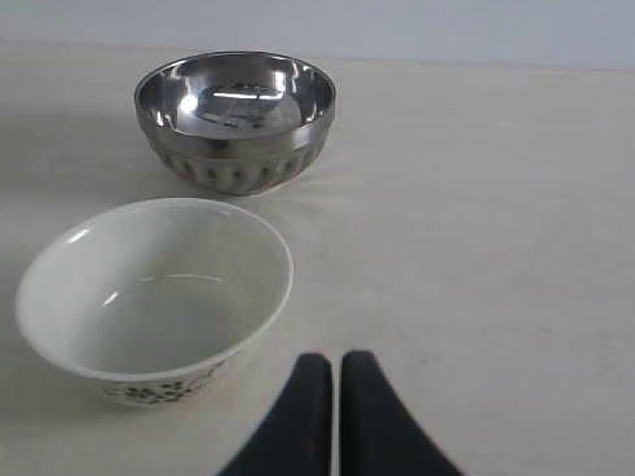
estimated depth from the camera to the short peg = can't see any short peg
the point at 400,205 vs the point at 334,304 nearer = the point at 334,304
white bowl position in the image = 157,296
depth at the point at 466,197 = 46.6 centimetres
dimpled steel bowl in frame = YES
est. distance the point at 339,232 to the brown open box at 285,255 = not in view
